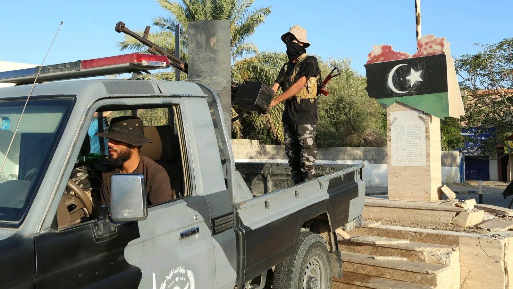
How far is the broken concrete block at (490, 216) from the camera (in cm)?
813.3
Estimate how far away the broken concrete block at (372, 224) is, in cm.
739.8
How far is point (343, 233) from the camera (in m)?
6.387
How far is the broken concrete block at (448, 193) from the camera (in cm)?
876.6
